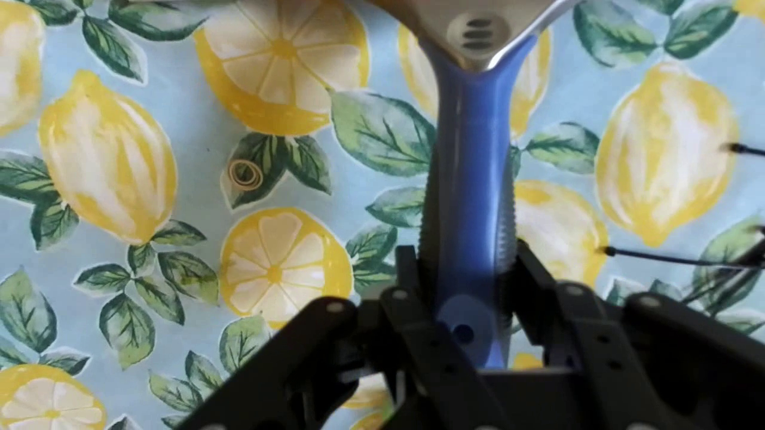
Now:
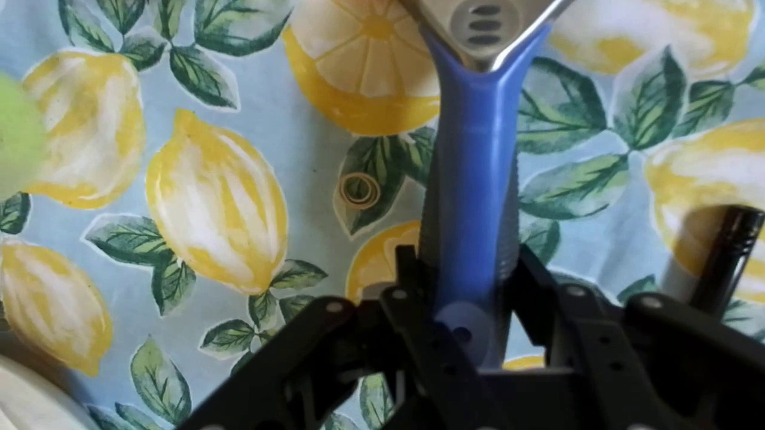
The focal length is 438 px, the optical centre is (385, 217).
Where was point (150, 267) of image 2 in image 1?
[32, 204]
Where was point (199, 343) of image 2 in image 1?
[73, 279]
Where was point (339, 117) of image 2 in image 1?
[236, 111]
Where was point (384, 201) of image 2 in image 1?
[265, 187]
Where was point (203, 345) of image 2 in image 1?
[77, 282]
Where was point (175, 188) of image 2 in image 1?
[68, 138]
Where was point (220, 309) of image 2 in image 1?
[99, 253]
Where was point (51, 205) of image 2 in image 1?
out of view
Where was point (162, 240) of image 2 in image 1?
[50, 181]
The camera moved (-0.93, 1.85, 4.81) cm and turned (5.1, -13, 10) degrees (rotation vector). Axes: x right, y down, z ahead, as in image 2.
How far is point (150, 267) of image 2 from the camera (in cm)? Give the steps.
Match in image 1: (32, 204)
Lens distortion: small
Without the rotation = (32, 204) rotated by (-5.1, 13, -10) degrees = (176, 288)
Shift in x = 176 − 150 = 26 px
Pixels from centre = 176 − 385 = -209 px
Depth = (focal length × move right − pixels from centre × move ahead) / shift = (438 × (-0.93) − (-209) × 4.81) / 26 = (-407.34 − (-1005.29)) / 26 = 597.95 / 26 = 23.0 cm
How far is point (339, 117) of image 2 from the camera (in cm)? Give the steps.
Match in image 1: (236, 111)
Lens distortion: small
Without the rotation = (236, 111) rotated by (-5.1, 13, -10) degrees = (330, 173)
Shift in y = 173 − 117 = 56 px
Pixels from centre = 173 − 217 = -44 px
Depth = (focal length × move down − pixels from centre × move ahead) / shift = (438 × 1.85 − (-44) × 4.81) / 56 = (810.3 − (-211.64)) / 56 = 1021.94 / 56 = 18.2 cm
